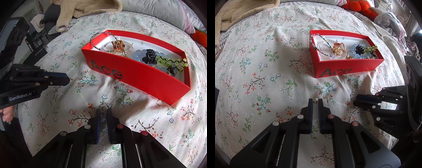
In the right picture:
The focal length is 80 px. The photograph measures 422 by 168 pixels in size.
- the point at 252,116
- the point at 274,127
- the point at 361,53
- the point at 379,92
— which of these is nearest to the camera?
the point at 274,127

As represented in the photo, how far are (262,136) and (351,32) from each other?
0.832 feet

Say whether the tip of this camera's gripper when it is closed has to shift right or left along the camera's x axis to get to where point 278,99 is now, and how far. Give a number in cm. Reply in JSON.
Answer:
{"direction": "left", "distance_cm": 6.6}

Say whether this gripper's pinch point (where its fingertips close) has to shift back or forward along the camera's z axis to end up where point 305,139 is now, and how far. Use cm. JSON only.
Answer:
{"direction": "back", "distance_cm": 2.2}

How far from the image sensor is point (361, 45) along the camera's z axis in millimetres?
167

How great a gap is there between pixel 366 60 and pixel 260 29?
39.0 cm

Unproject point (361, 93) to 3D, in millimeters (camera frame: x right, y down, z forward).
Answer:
(108, 28, 159)

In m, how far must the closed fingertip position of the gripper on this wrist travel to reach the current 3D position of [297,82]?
0.053

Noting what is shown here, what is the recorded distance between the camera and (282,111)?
0.125 metres

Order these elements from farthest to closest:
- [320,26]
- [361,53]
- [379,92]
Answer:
[320,26], [361,53], [379,92]

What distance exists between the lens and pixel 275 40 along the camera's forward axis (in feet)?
0.613

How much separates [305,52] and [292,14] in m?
0.271

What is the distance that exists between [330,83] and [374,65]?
0.124 metres

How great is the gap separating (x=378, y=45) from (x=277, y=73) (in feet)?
1.494

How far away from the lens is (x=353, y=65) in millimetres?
141

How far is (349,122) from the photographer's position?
130 millimetres

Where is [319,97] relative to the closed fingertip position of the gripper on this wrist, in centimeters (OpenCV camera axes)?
(0.9, -0.5, 1.6)

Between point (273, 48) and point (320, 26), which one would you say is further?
point (320, 26)

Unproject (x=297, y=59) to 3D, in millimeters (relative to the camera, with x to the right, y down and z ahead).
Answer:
(-39, -47, 169)

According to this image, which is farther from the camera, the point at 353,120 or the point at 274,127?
the point at 353,120

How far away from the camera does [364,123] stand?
0.419 ft

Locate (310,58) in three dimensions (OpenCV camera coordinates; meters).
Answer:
(-0.011, -0.054, 0.179)

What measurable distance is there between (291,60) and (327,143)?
182 millimetres

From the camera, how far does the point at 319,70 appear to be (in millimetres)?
136

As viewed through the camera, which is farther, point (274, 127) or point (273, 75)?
point (273, 75)

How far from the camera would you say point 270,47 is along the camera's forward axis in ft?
0.575

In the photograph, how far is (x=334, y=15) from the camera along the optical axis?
309 millimetres
